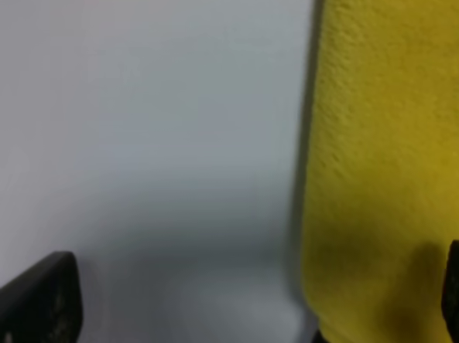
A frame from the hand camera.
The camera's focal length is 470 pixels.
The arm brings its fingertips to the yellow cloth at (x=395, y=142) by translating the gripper 0.04 m to the right, 0.03 m up and 0.02 m forward.
